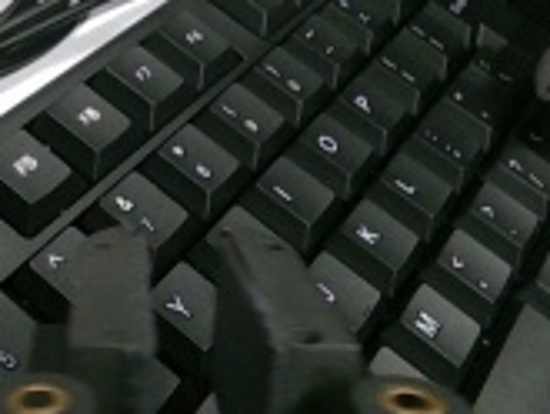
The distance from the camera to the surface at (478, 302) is six inches.
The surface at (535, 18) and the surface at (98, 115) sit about six inches from each other.
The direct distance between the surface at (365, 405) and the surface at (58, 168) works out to three inches.
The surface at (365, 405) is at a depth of three inches.
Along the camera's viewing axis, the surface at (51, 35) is seven inches out.
